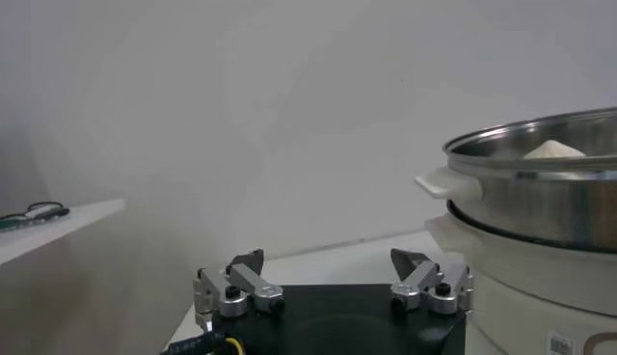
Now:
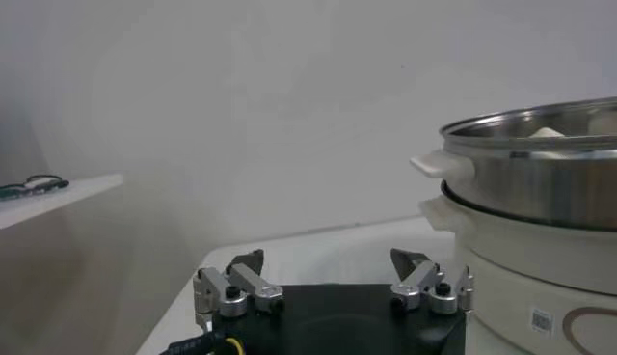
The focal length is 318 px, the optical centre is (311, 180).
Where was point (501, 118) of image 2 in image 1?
[505, 130]
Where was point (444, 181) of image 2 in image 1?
[450, 200]
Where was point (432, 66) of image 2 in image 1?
[431, 78]
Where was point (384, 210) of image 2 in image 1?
[388, 225]
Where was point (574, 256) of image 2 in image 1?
[590, 279]
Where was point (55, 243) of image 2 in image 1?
[58, 269]
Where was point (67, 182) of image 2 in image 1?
[67, 210]
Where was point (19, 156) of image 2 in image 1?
[21, 183]
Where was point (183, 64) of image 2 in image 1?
[182, 86]
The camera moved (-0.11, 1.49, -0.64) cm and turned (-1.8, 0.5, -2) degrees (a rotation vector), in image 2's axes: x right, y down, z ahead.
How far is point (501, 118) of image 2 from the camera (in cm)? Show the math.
Match in image 1: (505, 130)
Lens distortion: small
Corrected for the turn = (505, 130) rotated by (1.8, -0.5, 2) degrees = (504, 127)
Disparity in y = 127 - 118 = 9 px, too small to triangulate
Depth by eye ~ 45.5 cm
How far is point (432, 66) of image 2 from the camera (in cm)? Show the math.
Match in image 1: (431, 78)
Lens distortion: small
Corrected for the turn = (431, 78) rotated by (1.8, -0.5, 2) degrees = (433, 71)
Disparity in y = 71 - 66 = 5 px, too small to triangulate
Depth by eye ~ 63.6 cm
